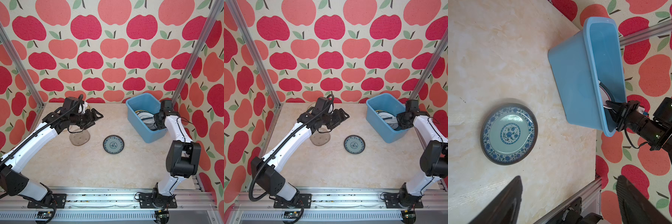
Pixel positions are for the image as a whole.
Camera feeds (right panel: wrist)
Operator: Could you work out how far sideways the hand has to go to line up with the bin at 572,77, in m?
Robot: 0.011 metres to the right.
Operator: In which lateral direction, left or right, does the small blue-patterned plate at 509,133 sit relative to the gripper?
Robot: Left.
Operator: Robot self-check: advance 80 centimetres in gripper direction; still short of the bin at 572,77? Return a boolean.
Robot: False
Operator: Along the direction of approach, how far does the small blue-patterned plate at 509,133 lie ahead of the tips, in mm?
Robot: 218 millimetres.
